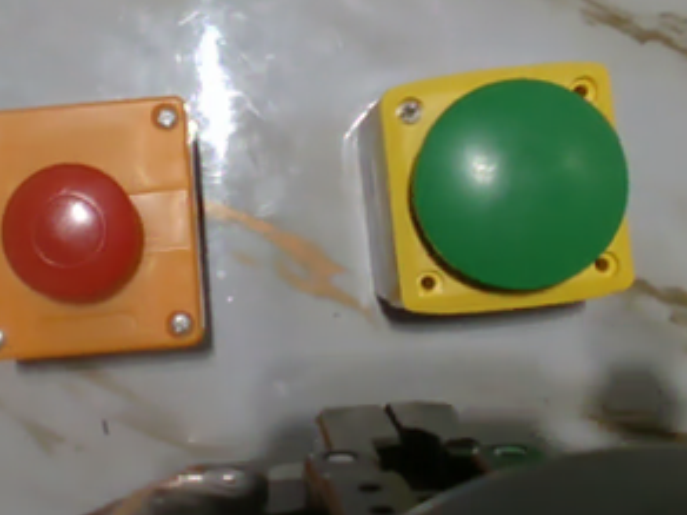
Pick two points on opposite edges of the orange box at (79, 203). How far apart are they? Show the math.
Physical span ≈ 7.7 cm
Opposite edges: (72, 106), (91, 353)
Span in pixels = √((91 - 72)² + (353 - 106)²) = 248 px
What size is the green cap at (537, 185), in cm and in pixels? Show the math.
Physical span ≈ 6.0 cm
Opposite edges: (412, 185), (627, 185)
Span in pixels = 627 - 412 = 215 px
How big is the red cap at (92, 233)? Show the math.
Physical span ≈ 4.0 cm
Opposite edges: (3, 233), (142, 233)
Span in pixels = 142 - 3 = 139 px
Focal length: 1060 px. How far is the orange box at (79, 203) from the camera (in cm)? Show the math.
Distance from the camera = focal length × physical span / span in pixels = 1060 × 7.7 / 248 = 32.9 cm
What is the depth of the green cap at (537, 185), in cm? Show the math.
Distance from the camera = focal length × physical span / span in pixels = 1060 × 6.0 / 215 = 29.6 cm
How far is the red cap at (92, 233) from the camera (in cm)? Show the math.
Distance from the camera = focal length × physical span / span in pixels = 1060 × 4.0 / 139 = 30.5 cm
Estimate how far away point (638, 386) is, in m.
0.39
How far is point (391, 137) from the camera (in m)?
0.33
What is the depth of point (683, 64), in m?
0.39
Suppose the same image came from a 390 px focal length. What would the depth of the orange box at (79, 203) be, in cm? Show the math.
Distance from the camera = focal length × physical span / span in pixels = 390 × 7.7 / 248 = 12.1 cm
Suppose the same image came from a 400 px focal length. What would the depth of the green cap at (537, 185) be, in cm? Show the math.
Distance from the camera = focal length × physical span / span in pixels = 400 × 6.0 / 215 = 11.2 cm
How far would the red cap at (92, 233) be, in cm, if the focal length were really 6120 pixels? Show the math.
Distance from the camera = focal length × physical span / span in pixels = 6120 × 4.0 / 139 = 176.1 cm
